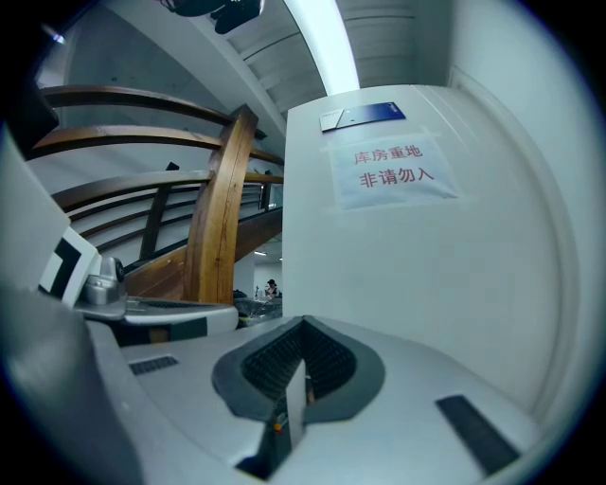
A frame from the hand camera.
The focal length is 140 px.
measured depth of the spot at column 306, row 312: 302 mm
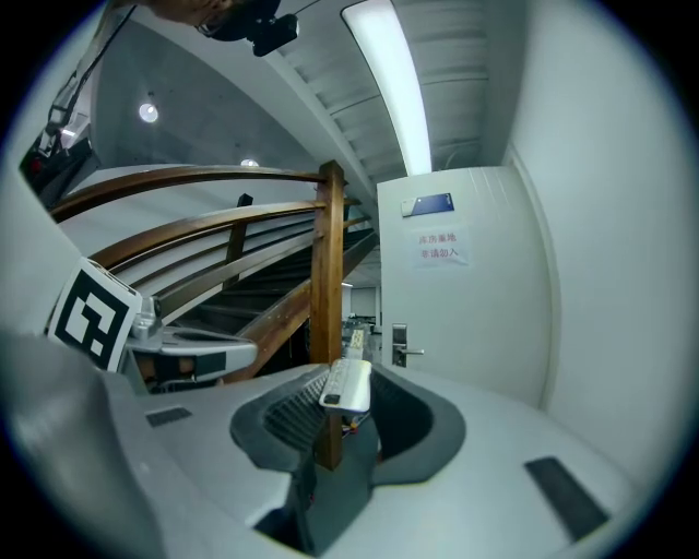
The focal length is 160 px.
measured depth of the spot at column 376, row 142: 1108 mm
